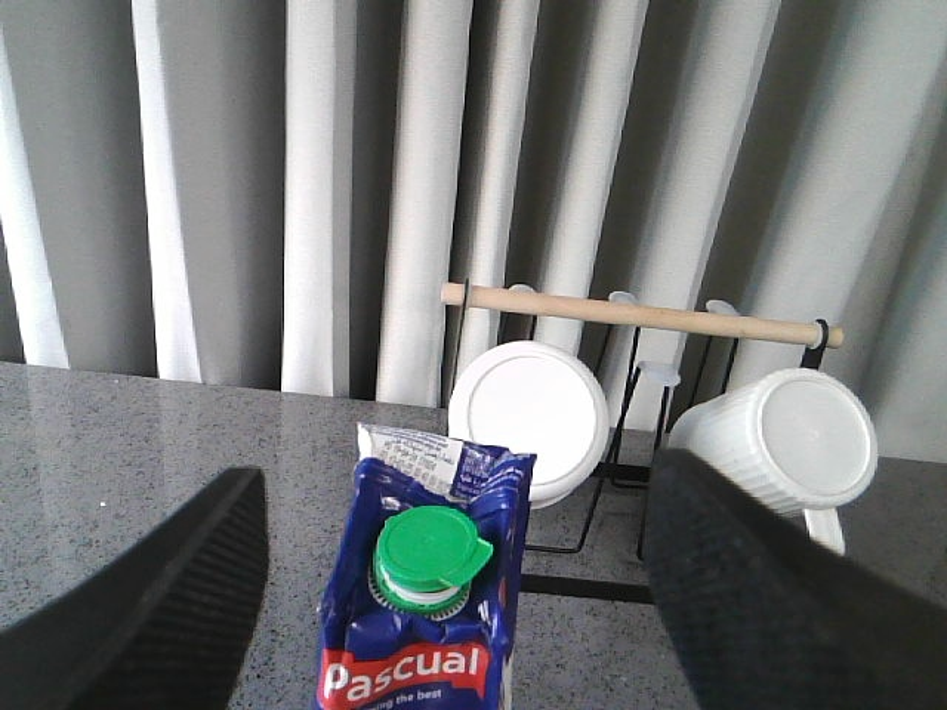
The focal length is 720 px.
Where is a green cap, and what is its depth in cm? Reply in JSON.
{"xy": [432, 550], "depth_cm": 21.9}
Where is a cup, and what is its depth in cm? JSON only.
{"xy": [790, 435], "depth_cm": 38.8}
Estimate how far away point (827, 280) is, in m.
0.57
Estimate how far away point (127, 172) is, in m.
0.59
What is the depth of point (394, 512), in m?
0.23
